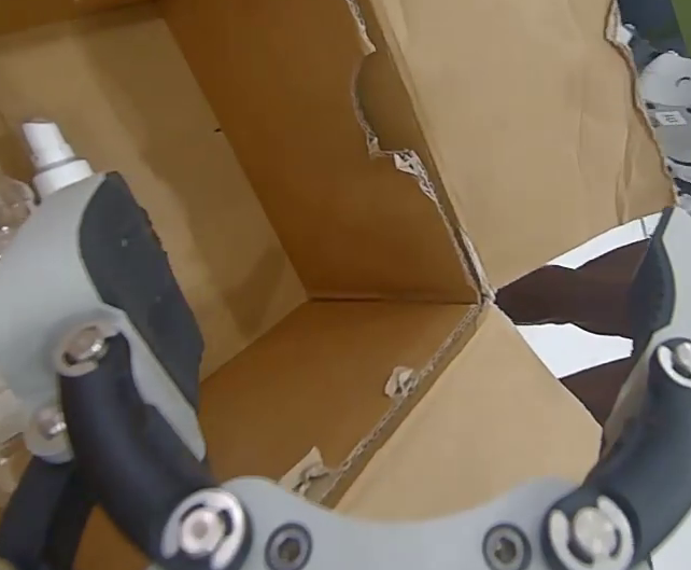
Estimate the distance that separates the spot at pixel [552, 301] and the spray bottle located at [52, 163]. Tell me briefly.
=> Looks like 0.950 m.
What's the z-distance of the spot at pixel [374, 129] from the camera? Tell me briefly.
=> The depth is 0.254 m.
please estimate depth for the spray bottle located at [52, 163]
Tell me briefly.
=> Roughly 0.253 m from the viewpoint.
I need the actual distance from the spot at pixel [374, 129] to the spot at pixel [282, 435], not the on-screen one. Tell me briefly.
=> 0.149 m or so.
